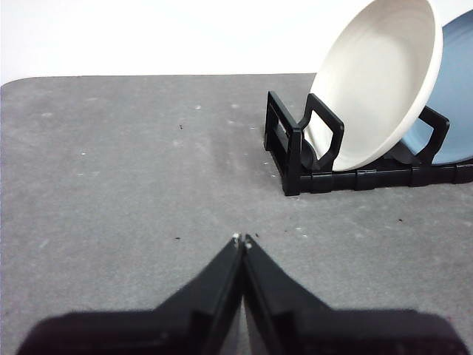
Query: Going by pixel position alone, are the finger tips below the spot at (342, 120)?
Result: yes
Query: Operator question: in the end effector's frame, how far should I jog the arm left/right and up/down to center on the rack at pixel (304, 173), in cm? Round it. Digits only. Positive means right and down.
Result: [+7, +5]
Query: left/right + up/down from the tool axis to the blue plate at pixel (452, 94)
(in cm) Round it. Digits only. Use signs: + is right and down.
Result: [+26, -2]
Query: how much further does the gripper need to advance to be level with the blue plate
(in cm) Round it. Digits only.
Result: 31
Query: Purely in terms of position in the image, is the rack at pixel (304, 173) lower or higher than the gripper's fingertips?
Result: higher
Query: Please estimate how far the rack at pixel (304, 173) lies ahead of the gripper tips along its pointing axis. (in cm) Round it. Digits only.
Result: 23
